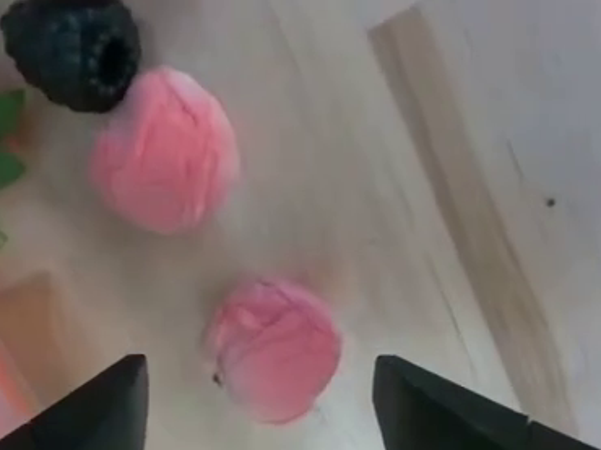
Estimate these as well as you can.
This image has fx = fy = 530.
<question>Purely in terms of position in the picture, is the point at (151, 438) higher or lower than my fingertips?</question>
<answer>lower</answer>
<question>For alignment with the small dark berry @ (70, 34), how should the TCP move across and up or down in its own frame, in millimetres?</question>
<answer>left by 39 mm / up by 65 mm</answer>
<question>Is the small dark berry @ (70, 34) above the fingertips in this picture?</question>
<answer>yes</answer>
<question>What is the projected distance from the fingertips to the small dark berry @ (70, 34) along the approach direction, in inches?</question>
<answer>0.4 in</answer>
